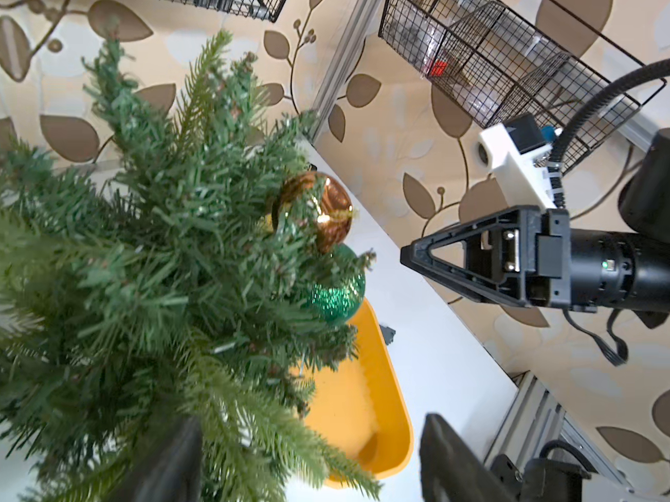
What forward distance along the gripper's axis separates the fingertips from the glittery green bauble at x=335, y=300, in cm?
around 9.9 cm
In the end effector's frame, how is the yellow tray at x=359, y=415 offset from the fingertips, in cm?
6.8 cm right; 35.1 cm down; 27.0 cm forward
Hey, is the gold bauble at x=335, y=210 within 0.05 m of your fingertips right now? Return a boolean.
false
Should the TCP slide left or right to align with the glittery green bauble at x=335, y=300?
right
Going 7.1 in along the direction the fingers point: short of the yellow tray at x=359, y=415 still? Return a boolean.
true
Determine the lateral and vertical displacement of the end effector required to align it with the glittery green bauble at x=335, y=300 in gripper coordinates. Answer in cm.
1.3 cm right; 3.2 cm down
